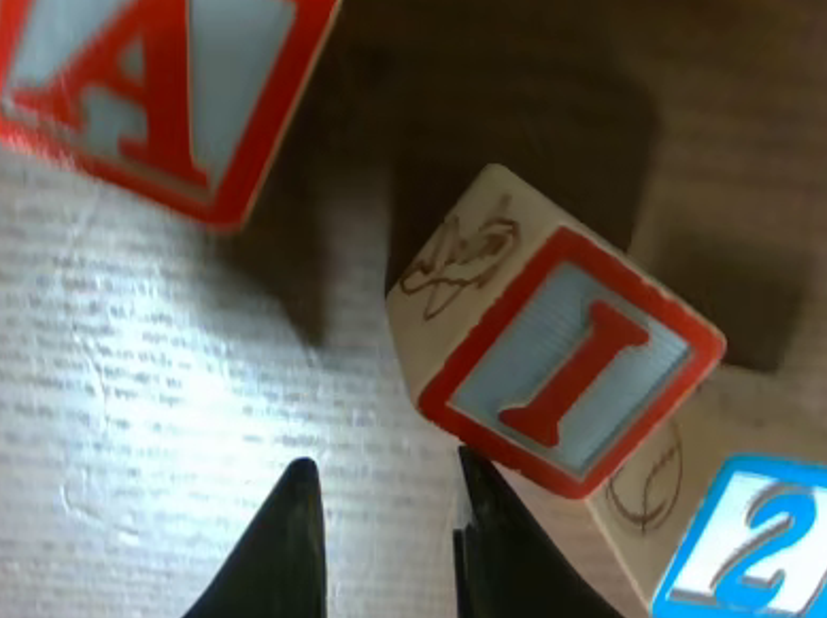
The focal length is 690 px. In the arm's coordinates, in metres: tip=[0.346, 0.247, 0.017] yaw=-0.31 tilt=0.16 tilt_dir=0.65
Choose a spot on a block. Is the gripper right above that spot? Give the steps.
Block: pixel (553, 351)
Spot straight below the gripper: (356, 423)
Error right in the picture ≈ 0.022 m
Error up in the picture ≈ 0.025 m
Picture right, in the arm's axes = (cos(yaw), sin(yaw)) = (cos(-0.31), sin(-0.31)) = (0.952, -0.305)
Picture up, in the arm's axes = (-sin(yaw), cos(yaw)) = (0.305, 0.952)
Move = error right · picture right + error up · picture up = 0.022 · (0.952, -0.305) + 0.025 · (0.305, 0.952) = (0.029, 0.017) m
Target = tip + move = (0.346, 0.247) + (0.029, 0.017) = (0.375, 0.264) m
Length of the move = √(0.029² + 0.017²) = 0.034 m
Lined up (within 0.02 m)? 0.034 ≥ 0.02, so no
